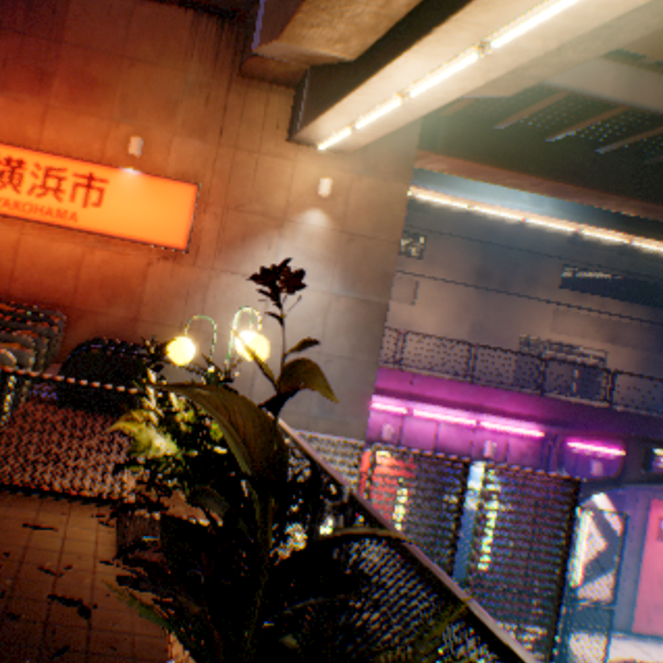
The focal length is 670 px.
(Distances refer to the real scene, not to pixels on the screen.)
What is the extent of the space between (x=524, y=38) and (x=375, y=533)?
759 cm

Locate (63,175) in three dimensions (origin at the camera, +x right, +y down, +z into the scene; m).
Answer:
(-6.10, -3.55, 14.06)

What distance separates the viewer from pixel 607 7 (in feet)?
24.5

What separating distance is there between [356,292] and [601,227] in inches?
649

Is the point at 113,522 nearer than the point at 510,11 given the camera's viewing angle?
Yes

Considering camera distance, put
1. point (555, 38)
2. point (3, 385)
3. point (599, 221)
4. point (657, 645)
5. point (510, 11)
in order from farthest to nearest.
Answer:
point (599, 221) → point (657, 645) → point (555, 38) → point (510, 11) → point (3, 385)

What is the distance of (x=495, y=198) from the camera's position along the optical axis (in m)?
27.7

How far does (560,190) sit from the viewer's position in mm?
23182

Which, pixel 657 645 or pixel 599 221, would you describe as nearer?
pixel 657 645

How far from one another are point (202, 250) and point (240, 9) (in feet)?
19.6

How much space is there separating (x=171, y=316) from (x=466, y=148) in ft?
36.6

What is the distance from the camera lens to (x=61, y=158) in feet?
46.0

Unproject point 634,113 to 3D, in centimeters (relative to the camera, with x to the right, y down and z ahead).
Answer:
(829, -623, 1981)

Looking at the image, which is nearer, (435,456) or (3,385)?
(3,385)

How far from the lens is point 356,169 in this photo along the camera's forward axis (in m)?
16.4

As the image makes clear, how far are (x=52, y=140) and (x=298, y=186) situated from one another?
594cm

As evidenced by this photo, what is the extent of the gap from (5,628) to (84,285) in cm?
1136

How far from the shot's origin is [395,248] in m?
16.9

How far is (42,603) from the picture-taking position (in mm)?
4704

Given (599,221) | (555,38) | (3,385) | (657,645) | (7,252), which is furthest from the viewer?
(599,221)

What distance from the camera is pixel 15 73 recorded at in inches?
538

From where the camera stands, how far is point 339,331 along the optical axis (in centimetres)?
1668

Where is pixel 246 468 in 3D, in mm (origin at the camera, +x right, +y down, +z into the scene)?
(-366, 549, 2801)
